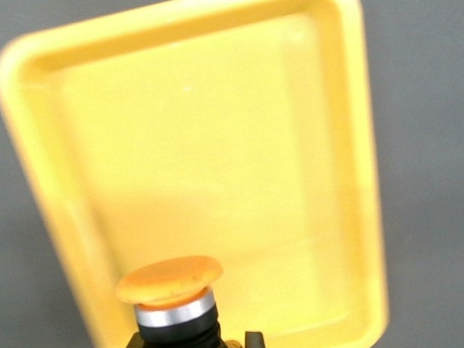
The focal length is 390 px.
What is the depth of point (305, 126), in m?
0.325
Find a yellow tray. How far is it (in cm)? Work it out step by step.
Pixel: (193, 125)
Endpoints: (166, 2), (242, 333)
Span in the image = sqrt((242 - 166)^2 + (333 - 2)^2) = 340 px
Physical span: about 29.9 cm
Distance from the camera = focal length * physical span / span in the image = 390 * 29.9 / 340 = 34.3 cm
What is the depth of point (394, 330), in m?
0.404
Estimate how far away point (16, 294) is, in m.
0.367
